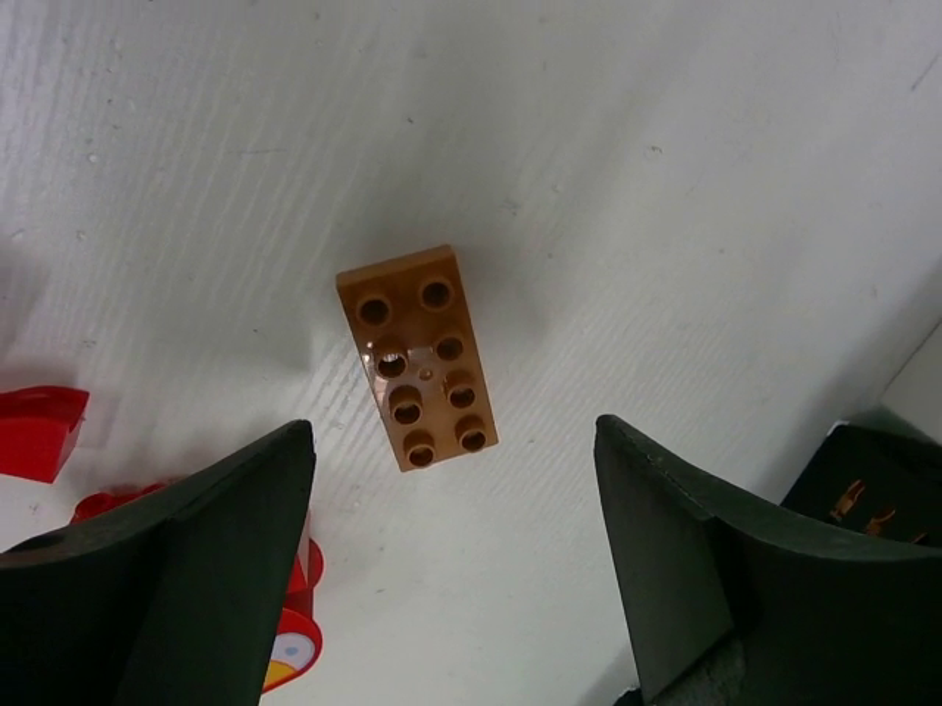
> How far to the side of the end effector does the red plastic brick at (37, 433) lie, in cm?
left by 10.2 cm
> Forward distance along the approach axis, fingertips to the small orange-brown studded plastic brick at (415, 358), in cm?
approximately 2.0 cm
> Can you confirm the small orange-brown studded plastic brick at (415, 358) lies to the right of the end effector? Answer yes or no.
no
